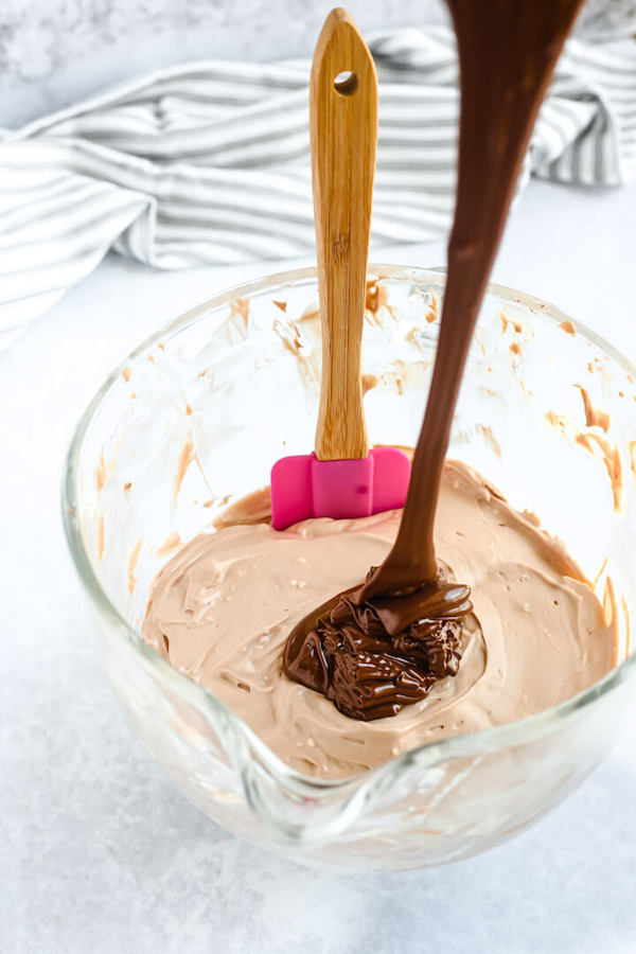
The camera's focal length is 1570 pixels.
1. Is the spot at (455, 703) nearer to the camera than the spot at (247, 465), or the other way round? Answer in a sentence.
That's the spot at (455, 703).
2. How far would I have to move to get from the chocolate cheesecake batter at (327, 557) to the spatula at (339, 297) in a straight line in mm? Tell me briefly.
120 millimeters or so.
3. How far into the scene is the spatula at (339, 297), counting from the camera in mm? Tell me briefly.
Looks like 631 millimeters.
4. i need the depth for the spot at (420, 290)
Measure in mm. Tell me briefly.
689 millimeters, roughly.
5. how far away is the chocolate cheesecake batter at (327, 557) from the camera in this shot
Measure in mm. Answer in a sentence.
I'd estimate 684 millimeters.
